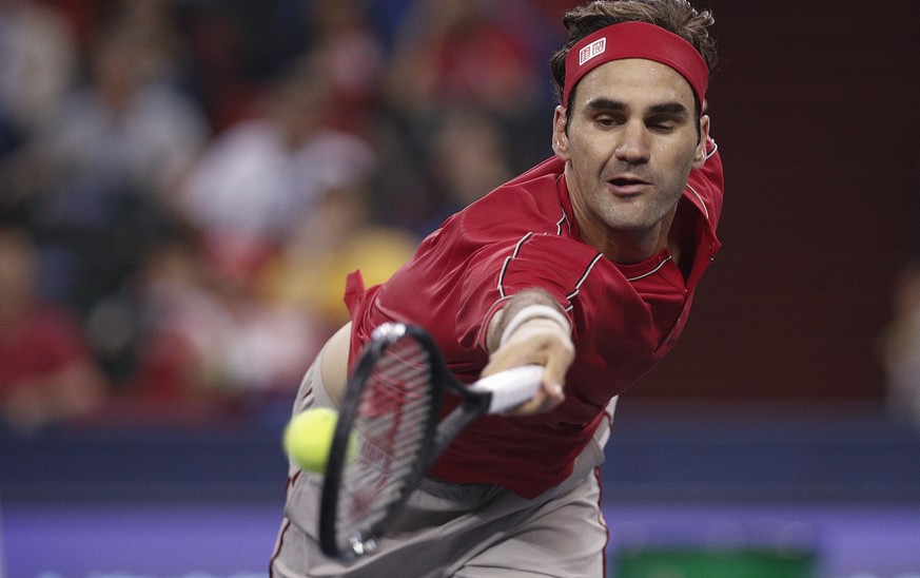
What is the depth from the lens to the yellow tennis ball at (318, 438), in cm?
550.4
